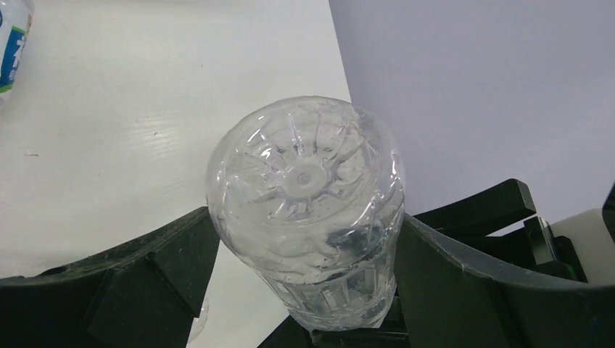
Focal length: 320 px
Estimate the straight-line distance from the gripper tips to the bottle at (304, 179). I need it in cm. About 3.2 centimetres straight-line.
